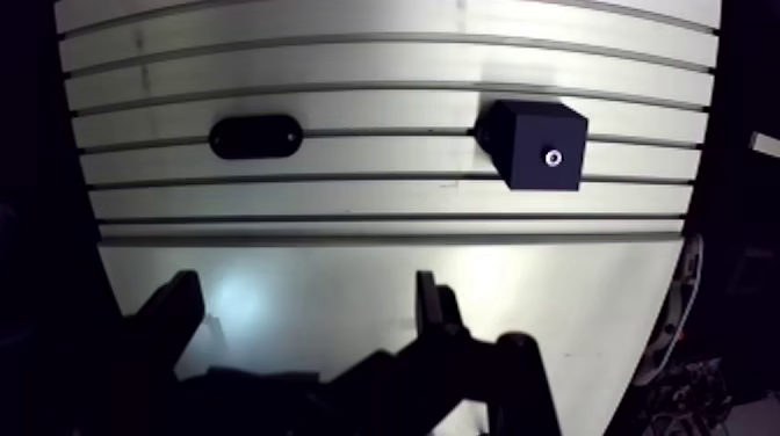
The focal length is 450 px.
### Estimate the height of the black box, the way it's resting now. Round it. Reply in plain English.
Its top is 3 inches up.

